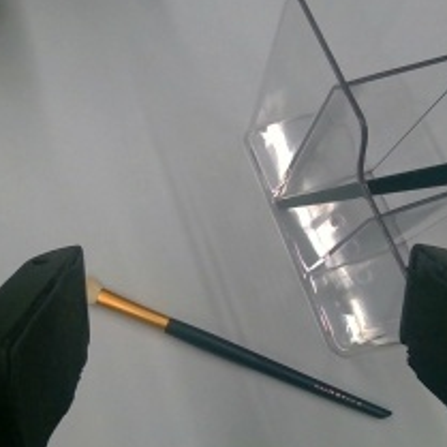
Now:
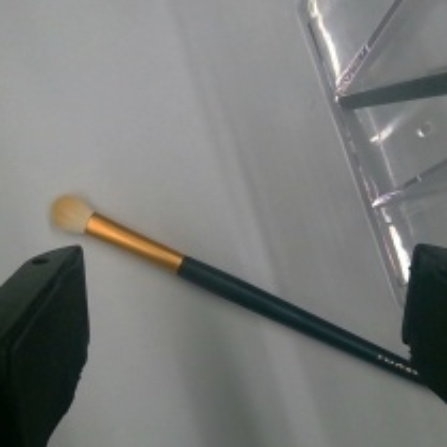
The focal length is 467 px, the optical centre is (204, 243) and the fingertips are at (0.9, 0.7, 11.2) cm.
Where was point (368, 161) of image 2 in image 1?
[299, 244]
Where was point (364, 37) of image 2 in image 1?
[289, 158]
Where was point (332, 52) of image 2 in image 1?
[269, 170]
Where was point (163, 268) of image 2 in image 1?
[154, 327]
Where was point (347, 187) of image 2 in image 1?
[285, 263]
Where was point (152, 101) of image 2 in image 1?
[142, 207]
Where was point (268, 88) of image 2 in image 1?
[225, 196]
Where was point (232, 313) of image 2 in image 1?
[207, 360]
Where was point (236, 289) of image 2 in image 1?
[210, 341]
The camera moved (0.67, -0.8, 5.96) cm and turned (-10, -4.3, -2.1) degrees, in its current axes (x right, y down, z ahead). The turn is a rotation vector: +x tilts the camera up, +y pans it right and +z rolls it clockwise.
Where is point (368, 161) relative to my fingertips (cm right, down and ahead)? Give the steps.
Match in image 1: (299, 244)
Lens distortion: small
With the camera's turn undone = (299, 244) rotated by (10, 4.3, 2.1) degrees = (339, 165)
Disparity in x = 339 − 368 = -29 px
Pixels from centre = 339 − 204 = 135 px
Depth = (focal length × move right − pixels from centre × move ahead) ÷ disparity = (467 × 0.67 − 135 × 5.96) ÷ (-29) = (312.89 − 804.6) ÷ (-29) = -491.71 ÷ (-29) = 17.0 cm
Right of the camera = (x − centre x) × depth ÷ focal length = (368 − 204) × 17.0 ÷ 467 = 6.0 cm
Down from the camera = (y − centre y) × depth ÷ focal length = (161 − 243) × 17.0 ÷ 467 = -3.0 cm
From the fingertips = (right, down, depth) − fingertips = (6.0, -3.0, 17.0) − (0.9, 0.7, 11.2) = (5.1, -3.7, 5.8) cm
If I closed now, would that point be between the fingertips? no
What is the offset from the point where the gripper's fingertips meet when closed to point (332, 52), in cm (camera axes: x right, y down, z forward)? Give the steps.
Match in image 1: (269, 170)
Lens distortion: small
With the camera's turn undone = (269, 170) rotated by (10, 4.3, 2.1) degrees = (313, 85)
Disparity in y = 85 − 52 = 33 px
Pixels from centre = 85 − 243 = -158 px
Depth = (focal length × move down − pixels from centre × move ahead) ÷ disparity = (467 × (-0.8) − (-158) × 5.96) ÷ 33 = (-373.6 − (-941.68)) ÷ 33 = 568.08 ÷ 33 = 17.2 cm
Right of the camera = (x − centre x) × depth ÷ focal length = (332 − 204) × 17.2 ÷ 467 = 4.7 cm
Down from the camera = (y − centre y) × depth ÷ focal length = (52 − 243) × 17.2 ÷ 467 = -7.0 cm
From the fingertips = (right, down, depth) − fingertips = (4.7, -7.0, 17.2) − (0.9, 0.7, 11.2) = (3.8, -7.7, 6.0) cm
If I closed now, would that point be between the fingertips? no
